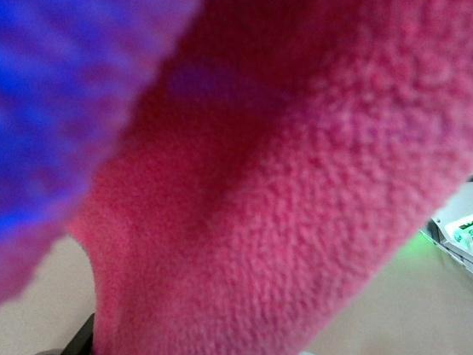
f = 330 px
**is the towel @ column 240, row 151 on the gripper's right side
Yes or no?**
yes

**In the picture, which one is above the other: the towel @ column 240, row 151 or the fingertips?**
the towel @ column 240, row 151

